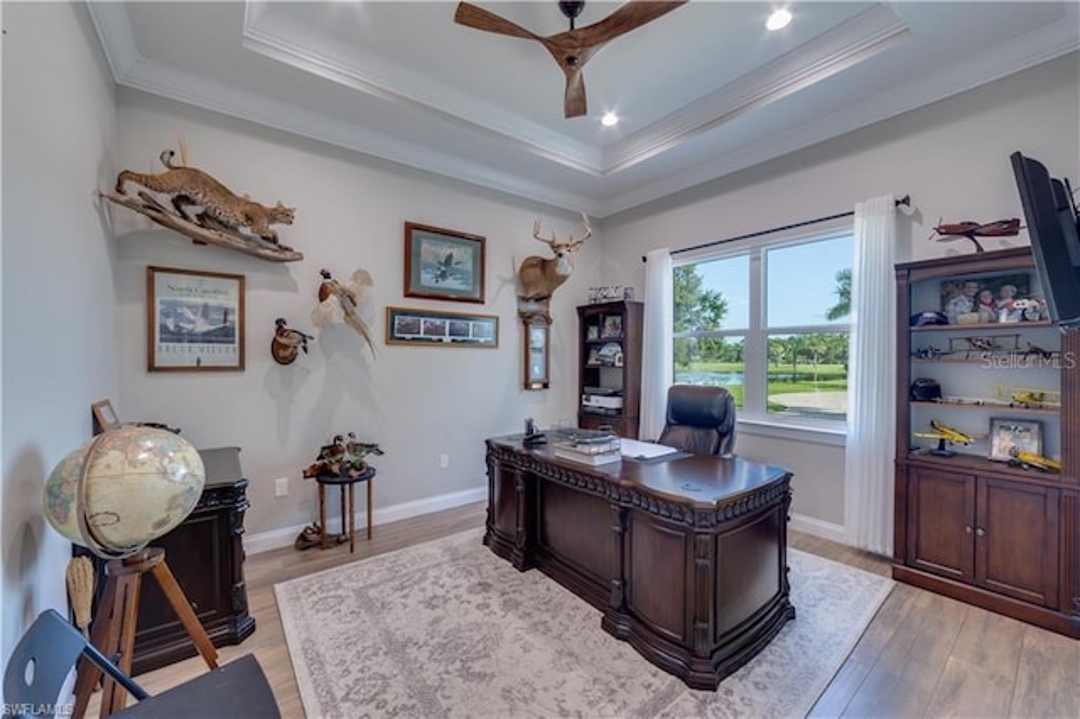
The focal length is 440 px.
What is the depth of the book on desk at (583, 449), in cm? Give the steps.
Endpoints: (553, 450), (620, 450)
True size: about 37.0 cm
Size in pixels = 620 - 553 = 67 px
Depth = focal length * true size / size in pixels = 440 * 37.0 / 67 = 243.0 cm
